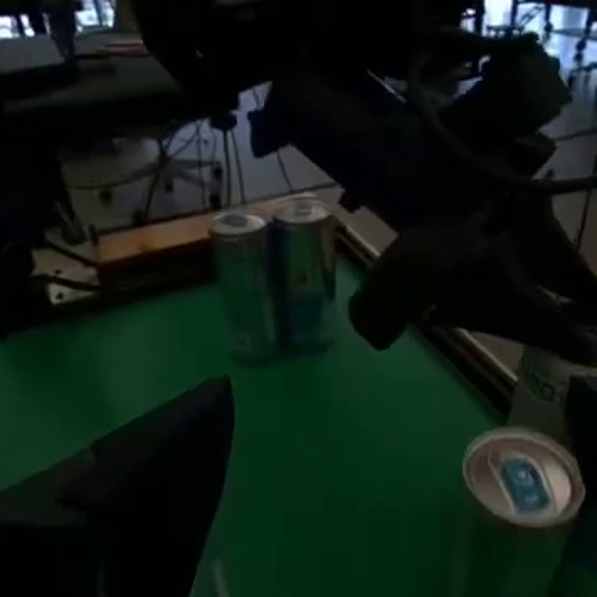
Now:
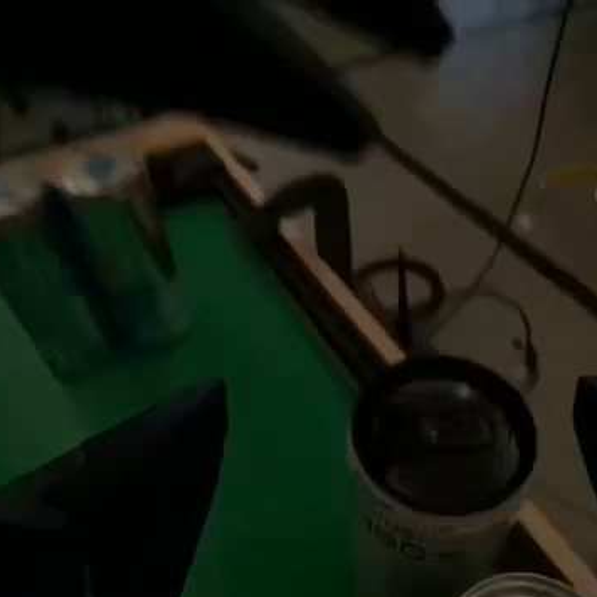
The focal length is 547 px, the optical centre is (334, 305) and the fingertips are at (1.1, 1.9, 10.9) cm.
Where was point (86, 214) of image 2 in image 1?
[291, 239]
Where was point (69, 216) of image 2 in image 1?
[280, 239]
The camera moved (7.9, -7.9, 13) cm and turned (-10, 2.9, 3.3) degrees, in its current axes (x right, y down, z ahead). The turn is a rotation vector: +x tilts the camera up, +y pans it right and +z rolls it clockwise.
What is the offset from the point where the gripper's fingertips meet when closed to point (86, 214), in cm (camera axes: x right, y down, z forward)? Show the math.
Match in image 1: (291, 239)
Lens distortion: small
Without the rotation = (291, 239) rotated by (10, -2.9, -3.3) degrees = (254, 142)
Parallax in x = 254 - 86 = 168 px
Pixels from centre = 254 - 334 = -80 px
Depth = (focal length × move right - pixels from centre × move ahead) / parallax = (547 × 7.9 - (-80) × 13) / 168 = (4321.3 - (-1040)) / 168 = 5361.3 / 168 = 31.9 cm
Right of the camera = (x - centre x) × depth / focal length = (86 - 334) × 31.9 / 547 = -14.5 cm
Down from the camera = (y - centre y) × depth / focal length = (214 - 305) × 31.9 / 547 = -5.3 cm
Offset = (right, down, depth) - fingertips = (-14.5, -5.3, 31.9) - (1.1, 1.9, 10.9) = (-15.6, -7.2, 21.0) cm
Would closing now pinch that exact spot? no
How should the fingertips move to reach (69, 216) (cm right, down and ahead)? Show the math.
Match in image 1: (280, 239)
Lens distortion: small
Without the rotation = (280, 239) rotated by (10, -2.9, -3.3) degrees = (243, 143)
Parallax in x = 243 - 69 = 174 px
Pixels from centre = 243 - 334 = -91 px
Depth = (focal length × move right - pixels from centre × move ahead) / parallax = (547 × 7.9 - (-91) × 13) / 174 = (4321.3 - (-1183)) / 174 = 5504.3 / 174 = 31.6 cm
Right of the camera = (x - centre x) × depth / focal length = (69 - 334) × 31.6 / 547 = -15.3 cm
Down from the camera = (y - centre y) × depth / focal length = (216 - 305) × 31.6 / 547 = -5.1 cm
Offset = (right, down, depth) - fingertips = (-15.3, -5.1, 31.6) - (1.1, 1.9, 10.9) = (-16.4, -7.0, 20.7) cm
Would closing now pinch that exact spot? no
